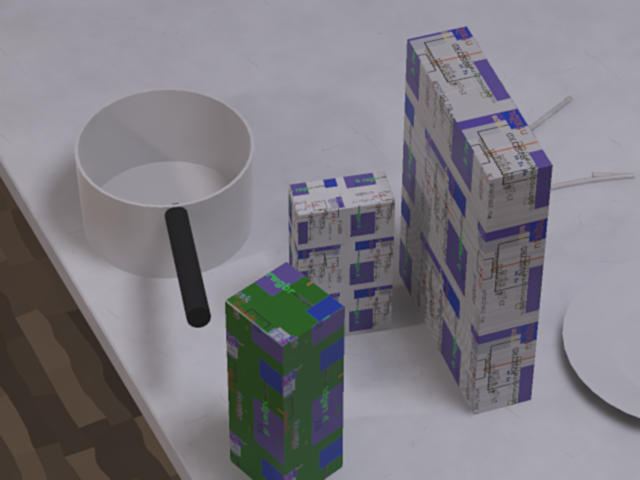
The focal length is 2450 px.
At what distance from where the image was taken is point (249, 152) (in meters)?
2.35

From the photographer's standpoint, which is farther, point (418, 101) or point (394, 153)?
point (394, 153)

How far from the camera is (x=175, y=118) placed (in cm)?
240.4

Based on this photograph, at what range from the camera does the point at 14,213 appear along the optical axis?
3577 millimetres

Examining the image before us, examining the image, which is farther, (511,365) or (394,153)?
(394,153)

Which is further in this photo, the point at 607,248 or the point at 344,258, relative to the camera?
the point at 607,248

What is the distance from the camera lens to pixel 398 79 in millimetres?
2540

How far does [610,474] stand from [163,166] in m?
0.57

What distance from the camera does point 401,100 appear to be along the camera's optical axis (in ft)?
8.26

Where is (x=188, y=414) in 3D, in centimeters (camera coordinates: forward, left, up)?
(220.4, 11.8, -15.7)

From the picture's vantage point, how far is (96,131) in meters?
2.37

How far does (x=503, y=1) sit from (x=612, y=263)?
1.345 feet

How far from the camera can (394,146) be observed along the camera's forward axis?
2465mm

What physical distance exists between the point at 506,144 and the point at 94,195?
1.465 feet

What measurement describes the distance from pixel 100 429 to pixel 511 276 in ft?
4.21

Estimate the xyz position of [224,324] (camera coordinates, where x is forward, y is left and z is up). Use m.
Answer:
(2.285, 0.089, -0.079)

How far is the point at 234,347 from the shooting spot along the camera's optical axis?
6.730ft
